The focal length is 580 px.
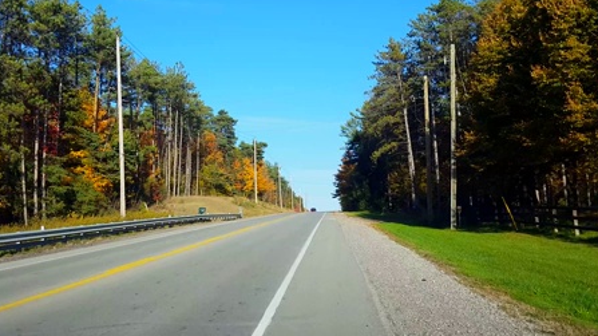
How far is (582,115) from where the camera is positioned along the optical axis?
22.2 meters

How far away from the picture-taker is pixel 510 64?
30390 millimetres

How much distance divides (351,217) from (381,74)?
15.1 m

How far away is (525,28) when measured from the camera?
97.8 ft

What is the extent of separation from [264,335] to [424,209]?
64090mm

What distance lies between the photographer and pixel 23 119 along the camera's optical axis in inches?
1760

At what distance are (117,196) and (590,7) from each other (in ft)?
159

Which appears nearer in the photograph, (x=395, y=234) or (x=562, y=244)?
(x=562, y=244)

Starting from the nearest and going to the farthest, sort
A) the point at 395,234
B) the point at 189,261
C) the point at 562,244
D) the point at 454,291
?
1. the point at 454,291
2. the point at 189,261
3. the point at 562,244
4. the point at 395,234

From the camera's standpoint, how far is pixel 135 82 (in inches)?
2765

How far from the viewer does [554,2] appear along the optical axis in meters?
24.8

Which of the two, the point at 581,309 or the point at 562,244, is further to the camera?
the point at 562,244

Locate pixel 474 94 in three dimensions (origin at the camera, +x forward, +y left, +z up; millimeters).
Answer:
(33421, -9883, 4173)

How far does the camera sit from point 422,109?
6232 centimetres

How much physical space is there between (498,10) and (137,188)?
155ft

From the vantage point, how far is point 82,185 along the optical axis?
159 ft

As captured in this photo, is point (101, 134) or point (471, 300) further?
point (101, 134)

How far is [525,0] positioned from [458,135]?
20.2 m

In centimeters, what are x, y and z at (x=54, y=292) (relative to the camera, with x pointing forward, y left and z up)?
(1070, 453, -230)

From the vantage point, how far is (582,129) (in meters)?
23.1

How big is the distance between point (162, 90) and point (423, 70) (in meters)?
35.8

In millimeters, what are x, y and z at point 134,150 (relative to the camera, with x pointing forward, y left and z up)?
(59057, 16829, 1780)

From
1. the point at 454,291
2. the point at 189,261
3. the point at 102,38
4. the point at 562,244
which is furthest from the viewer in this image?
the point at 102,38
